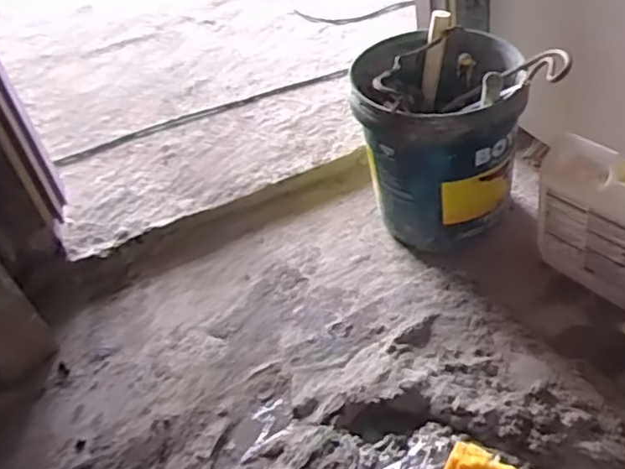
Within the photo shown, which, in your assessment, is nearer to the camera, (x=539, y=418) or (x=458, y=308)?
(x=539, y=418)

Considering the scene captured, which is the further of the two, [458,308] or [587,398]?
[458,308]

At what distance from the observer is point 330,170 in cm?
133.7

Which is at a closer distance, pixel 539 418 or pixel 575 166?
pixel 539 418

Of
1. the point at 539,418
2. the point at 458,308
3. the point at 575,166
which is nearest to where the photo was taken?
the point at 539,418

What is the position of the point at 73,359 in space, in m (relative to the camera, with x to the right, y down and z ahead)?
(-0.345, 0.176, 1.075)

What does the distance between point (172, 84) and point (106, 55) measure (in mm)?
289

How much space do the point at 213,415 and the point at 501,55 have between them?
73.2cm

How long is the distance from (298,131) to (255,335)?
524 millimetres

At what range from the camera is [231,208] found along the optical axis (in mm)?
1267

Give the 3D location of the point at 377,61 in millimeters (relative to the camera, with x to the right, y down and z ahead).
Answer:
(111, -297, 1042)

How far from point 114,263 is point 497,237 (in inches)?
26.49

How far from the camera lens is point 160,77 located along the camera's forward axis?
1627 millimetres

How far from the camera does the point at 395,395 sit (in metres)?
0.860

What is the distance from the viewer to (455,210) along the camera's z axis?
3.447 feet

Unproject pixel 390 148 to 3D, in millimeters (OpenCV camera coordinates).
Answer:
(128, -140, 1002)

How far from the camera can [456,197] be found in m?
1.027

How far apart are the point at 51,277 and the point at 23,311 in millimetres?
138

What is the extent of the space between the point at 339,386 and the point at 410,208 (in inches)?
12.73

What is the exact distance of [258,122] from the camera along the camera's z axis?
4.801 feet

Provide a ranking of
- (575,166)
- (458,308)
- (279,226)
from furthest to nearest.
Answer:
(279,226)
(458,308)
(575,166)

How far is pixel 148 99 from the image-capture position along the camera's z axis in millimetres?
1575

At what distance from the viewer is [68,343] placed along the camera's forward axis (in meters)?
1.092
